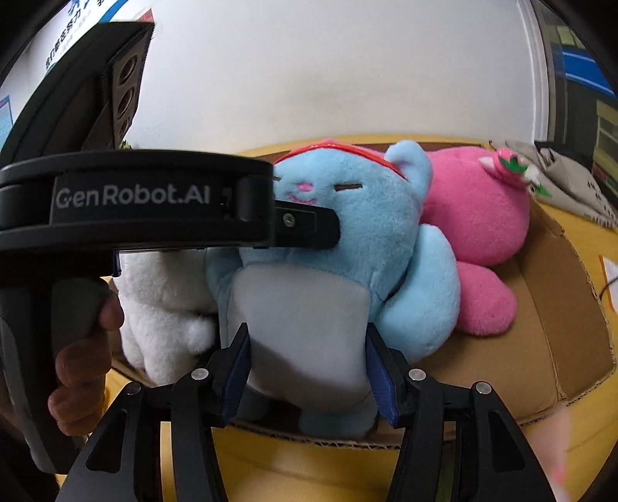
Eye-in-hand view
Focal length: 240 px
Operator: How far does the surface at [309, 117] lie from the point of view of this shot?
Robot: 64.2 cm
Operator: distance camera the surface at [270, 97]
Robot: 61.3 cm
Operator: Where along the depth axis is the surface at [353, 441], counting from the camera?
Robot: 12.7 cm
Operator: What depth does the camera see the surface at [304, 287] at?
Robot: 10.8 cm
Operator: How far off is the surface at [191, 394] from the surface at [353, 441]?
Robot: 12.2 cm
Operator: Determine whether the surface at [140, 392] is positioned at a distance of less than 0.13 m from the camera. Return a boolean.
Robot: true
